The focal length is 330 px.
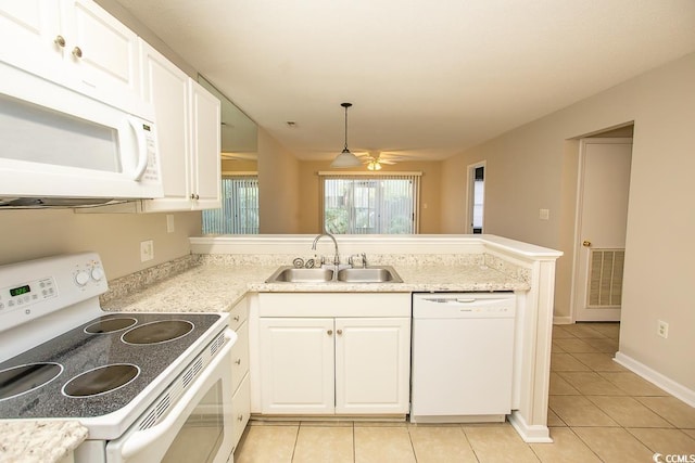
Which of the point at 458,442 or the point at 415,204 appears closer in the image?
the point at 458,442

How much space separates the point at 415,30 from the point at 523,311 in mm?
1719

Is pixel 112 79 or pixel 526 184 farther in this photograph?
pixel 526 184

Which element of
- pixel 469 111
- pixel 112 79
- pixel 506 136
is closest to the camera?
pixel 112 79

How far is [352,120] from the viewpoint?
4.02 m

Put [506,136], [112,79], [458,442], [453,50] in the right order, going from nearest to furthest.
1. [112,79]
2. [458,442]
3. [453,50]
4. [506,136]

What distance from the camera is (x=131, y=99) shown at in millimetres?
1125

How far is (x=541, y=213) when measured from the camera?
3.79 m

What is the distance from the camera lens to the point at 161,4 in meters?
1.66

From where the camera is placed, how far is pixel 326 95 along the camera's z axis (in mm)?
3072

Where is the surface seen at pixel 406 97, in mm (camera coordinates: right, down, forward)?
(552, -1257, 3102)

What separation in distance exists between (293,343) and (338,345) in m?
0.25

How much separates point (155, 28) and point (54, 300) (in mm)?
1578

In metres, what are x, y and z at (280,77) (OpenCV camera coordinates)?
(-0.53, -1.22, 2.64)

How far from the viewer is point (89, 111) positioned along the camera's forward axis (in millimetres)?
933

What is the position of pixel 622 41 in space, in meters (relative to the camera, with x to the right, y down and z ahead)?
(1.70, -1.17, 2.05)

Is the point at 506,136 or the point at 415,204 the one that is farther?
the point at 415,204

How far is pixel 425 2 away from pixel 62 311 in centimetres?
206

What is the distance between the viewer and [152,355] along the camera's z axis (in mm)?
1025

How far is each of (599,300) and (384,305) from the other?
10.2ft

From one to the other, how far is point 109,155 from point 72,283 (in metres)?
0.53

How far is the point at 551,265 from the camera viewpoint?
177 cm

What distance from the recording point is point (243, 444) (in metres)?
1.80
